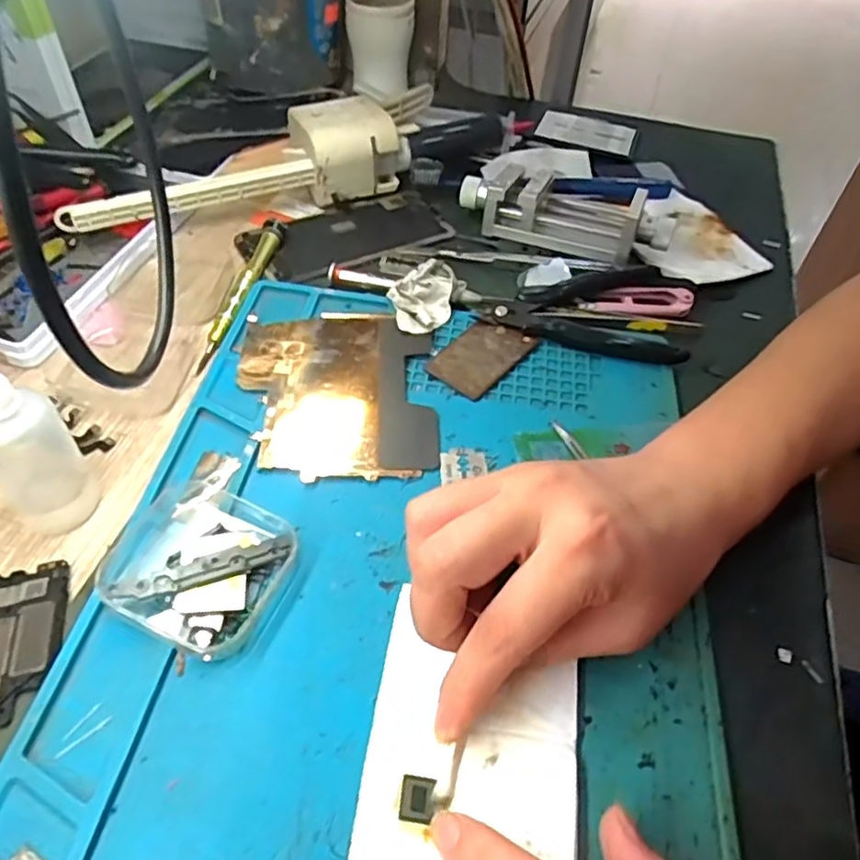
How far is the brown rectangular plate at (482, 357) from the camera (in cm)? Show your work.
Edge pixels: (427, 371), (538, 340)
Real span ≈ 6.4 cm
Span in the image = √((538 − 427)² + (371 − 340)²) = 115 px
Focal length ≈ 660 px
Distance = focal length × real span ÷ span in the image = 660 × 6.4 ÷ 115 = 36.7 cm
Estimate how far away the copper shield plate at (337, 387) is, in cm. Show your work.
Edge pixels: (240, 353), (429, 353)
Real span ≈ 9.9 cm
Span in the image = 429 − 240 = 189 px
Distance = focal length × real span ÷ span in the image = 660 × 9.9 ÷ 189 = 34.6 cm
